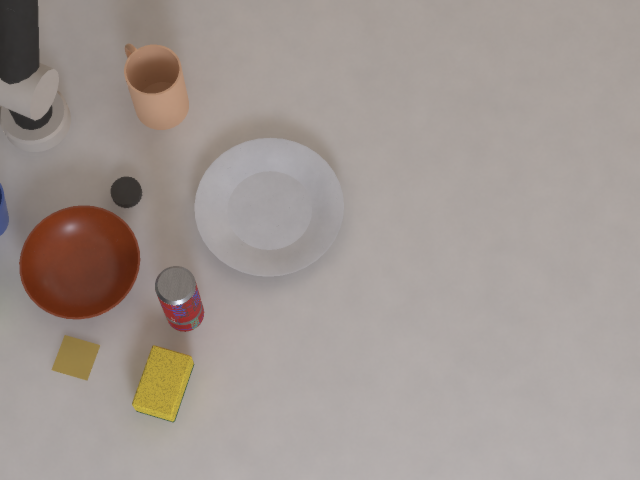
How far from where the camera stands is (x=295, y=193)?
1.735 meters

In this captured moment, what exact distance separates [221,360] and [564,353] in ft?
1.552

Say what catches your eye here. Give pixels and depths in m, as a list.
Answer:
- tile (76, 357): 1.651 m
- mug (156, 77): 1.781 m

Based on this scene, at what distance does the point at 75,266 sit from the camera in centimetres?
169.6

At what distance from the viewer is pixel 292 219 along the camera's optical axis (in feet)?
5.648

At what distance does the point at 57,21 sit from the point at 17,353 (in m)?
0.523

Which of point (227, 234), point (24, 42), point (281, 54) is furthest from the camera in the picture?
point (281, 54)

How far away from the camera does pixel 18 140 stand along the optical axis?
68.15 inches

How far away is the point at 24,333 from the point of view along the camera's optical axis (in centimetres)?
166.6

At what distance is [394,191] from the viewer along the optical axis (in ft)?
5.713

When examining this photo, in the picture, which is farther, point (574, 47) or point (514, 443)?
point (574, 47)

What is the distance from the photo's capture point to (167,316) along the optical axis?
1.618 metres

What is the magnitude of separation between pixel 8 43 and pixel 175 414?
53.6 cm

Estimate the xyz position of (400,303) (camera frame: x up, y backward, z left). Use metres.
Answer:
(-0.089, -1.683, -0.113)

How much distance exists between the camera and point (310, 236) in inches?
67.24

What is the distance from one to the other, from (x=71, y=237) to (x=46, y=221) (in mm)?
45

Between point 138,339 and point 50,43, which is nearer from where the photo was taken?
point 138,339

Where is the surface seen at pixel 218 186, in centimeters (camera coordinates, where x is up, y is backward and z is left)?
(7.7, -173.0, 14.6)
